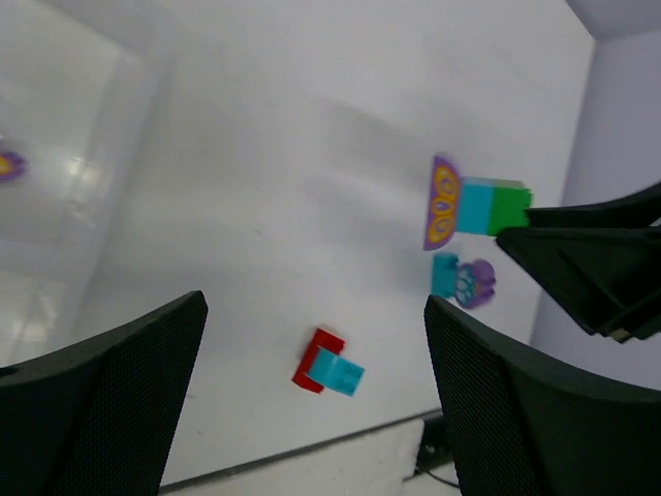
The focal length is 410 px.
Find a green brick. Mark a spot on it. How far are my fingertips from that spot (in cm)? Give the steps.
Where the fingertips would meet: at (313, 298), depth ≈ 14.9 cm
Green brick: at (512, 198), depth ≈ 24.5 cm
Forward = object depth − fingertip depth = 24.5 − 14.9 = 9.6 cm
Right of the fingertips ≈ 11.8 cm
Down from the fingertips ≈ -4.9 cm
Total distance = √(forward² + right² + down²) = √(9.6² + 11.8² + (-4.9)²) = 16.0 cm
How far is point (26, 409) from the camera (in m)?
0.063
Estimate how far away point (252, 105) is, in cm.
35.2
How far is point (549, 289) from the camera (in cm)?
24.9
